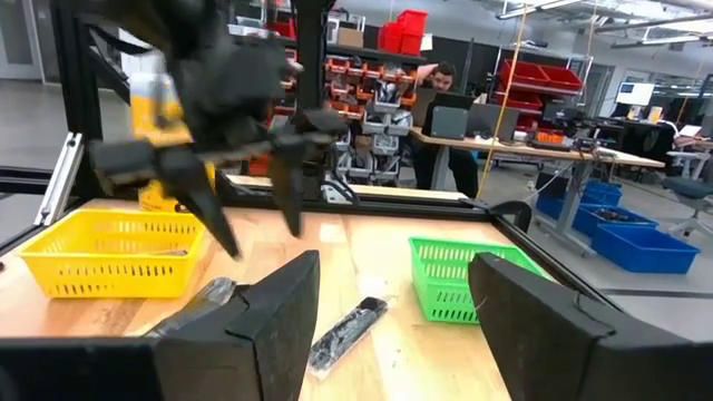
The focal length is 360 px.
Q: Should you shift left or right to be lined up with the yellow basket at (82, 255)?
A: Left
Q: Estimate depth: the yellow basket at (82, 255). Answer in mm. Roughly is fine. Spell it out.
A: Three hundred thirty-six millimetres
